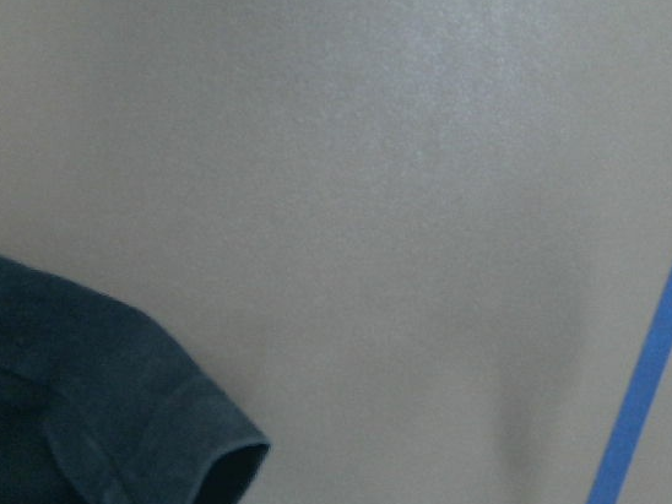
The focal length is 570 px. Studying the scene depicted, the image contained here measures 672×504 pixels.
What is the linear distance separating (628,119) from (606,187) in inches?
0.91

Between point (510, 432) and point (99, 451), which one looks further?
point (510, 432)

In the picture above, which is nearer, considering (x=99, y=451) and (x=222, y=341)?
(x=99, y=451)

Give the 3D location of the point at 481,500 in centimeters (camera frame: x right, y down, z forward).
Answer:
(4.6, 7.8, 17.5)

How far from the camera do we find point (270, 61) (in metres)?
0.166

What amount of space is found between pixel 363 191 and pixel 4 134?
0.328 feet

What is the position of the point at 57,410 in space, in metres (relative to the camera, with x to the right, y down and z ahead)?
(-0.071, 0.041, 0.145)

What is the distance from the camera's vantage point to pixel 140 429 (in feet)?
0.466

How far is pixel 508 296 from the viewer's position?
0.580ft

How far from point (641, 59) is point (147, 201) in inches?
6.35

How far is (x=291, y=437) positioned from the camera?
167mm

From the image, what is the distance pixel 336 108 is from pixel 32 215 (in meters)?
0.090

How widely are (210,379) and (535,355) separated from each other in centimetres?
10.1

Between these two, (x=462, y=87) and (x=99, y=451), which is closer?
(x=99, y=451)

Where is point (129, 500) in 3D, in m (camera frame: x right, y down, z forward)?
(-0.051, 0.062, 0.140)

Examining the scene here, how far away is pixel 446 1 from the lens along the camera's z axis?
0.174 metres

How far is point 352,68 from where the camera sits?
16.9 centimetres

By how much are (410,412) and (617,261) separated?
0.083 m

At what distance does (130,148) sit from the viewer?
0.160m

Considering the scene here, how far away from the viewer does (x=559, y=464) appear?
0.589 ft

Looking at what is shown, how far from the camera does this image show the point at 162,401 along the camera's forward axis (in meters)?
0.143
